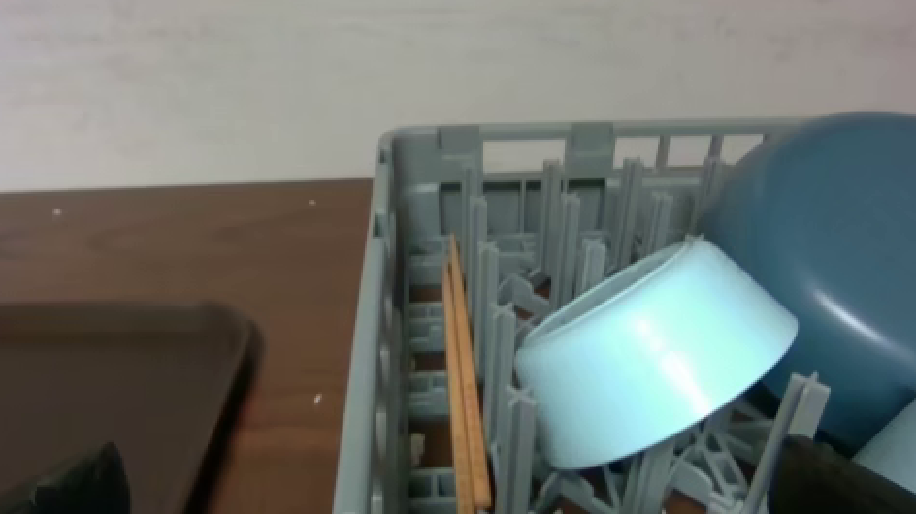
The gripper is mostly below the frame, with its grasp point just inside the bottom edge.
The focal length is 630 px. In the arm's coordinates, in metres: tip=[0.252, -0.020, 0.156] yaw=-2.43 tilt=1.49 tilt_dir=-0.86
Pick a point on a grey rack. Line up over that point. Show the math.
Grey rack: at (367, 402)
Going straight down, the gripper lands: below the image
Offset right in the image ≈ -0.030 m
Offset up in the image ≈ 0.094 m
Image right, in the arm's axes = (cos(yaw), sin(yaw)) = (cos(-2.43), sin(-2.43)) = (-0.757, -0.653)
Image up, in the arm's axes = (-sin(yaw), cos(yaw)) = (0.653, -0.757)
Move = offset right × image right + offset up × image up = -0.030 × (-0.757, -0.653) + 0.094 × (0.653, -0.757) = (0.084, -0.052) m
New position = tip + move = (0.252, -0.020) + (0.084, -0.052) = (0.336, -0.072) m
Length of the move = √(0.084² + (-0.052)²) = 0.099 m
Lined up before moving (within 0.02 m)? 0.099 ≥ 0.02, so no
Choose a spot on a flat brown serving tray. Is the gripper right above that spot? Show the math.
Flat brown serving tray: at (10, 402)
Going straight down, the gripper lands: below the image
Offset right in the image ≈ -0.252 m
Offset up in the image ≈ 0.199 m
Image right, in the arm's axes = (cos(yaw), sin(yaw)) = (cos(-2.43), sin(-2.43)) = (-0.757, -0.653)
Image up, in the arm's axes = (-sin(yaw), cos(yaw)) = (0.653, -0.757)
Move = offset right × image right + offset up × image up = -0.252 × (-0.757, -0.653) + 0.199 × (0.653, -0.757) = (0.321, 0.014) m
New position = tip + move = (0.252, -0.020) + (0.321, 0.014) = (0.573, -0.006) m
Length of the move = √(0.321² + 0.014²) = 0.321 m
Lined up (within 0.02 m)? 0.321 ≥ 0.02, so no
